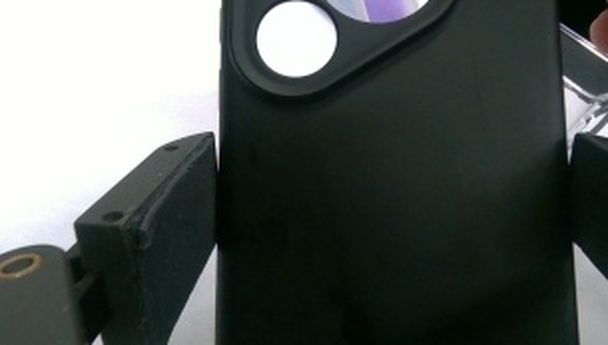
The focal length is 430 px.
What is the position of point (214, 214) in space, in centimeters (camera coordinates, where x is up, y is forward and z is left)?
(-0.9, 9.4, 1.9)

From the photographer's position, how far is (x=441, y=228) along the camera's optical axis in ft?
0.27

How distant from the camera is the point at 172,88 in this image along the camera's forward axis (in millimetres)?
234

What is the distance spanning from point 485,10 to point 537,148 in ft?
0.10

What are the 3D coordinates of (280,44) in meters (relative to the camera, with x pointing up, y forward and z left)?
(0.088, 0.299, 0.016)

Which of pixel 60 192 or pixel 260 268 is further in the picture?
pixel 60 192

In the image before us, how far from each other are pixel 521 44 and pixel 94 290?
9.1 cm

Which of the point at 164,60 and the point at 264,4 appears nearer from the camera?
the point at 264,4

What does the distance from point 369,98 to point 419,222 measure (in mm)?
27

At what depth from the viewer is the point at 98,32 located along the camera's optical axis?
0.25m

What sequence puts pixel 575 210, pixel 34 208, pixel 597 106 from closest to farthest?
pixel 575 210, pixel 34 208, pixel 597 106

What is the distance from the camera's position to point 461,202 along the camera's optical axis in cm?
8.4

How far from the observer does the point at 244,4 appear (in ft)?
0.33

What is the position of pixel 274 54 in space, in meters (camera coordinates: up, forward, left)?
(0.078, 0.286, 0.019)

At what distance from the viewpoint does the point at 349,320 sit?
8.4 cm

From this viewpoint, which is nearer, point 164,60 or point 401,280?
point 401,280

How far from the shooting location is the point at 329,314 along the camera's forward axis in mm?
84

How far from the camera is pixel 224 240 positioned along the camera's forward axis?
0.09 m

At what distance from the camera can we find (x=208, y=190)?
0.09 metres

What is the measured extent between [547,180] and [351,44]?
49 millimetres

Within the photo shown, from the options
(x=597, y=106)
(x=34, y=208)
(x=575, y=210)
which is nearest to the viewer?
(x=575, y=210)
